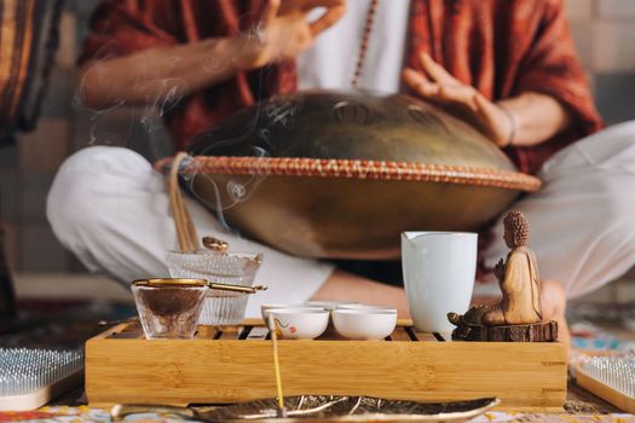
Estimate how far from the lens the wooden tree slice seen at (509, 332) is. 117.0 centimetres
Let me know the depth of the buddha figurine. 118.8 centimetres
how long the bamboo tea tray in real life 40.4 centimetres
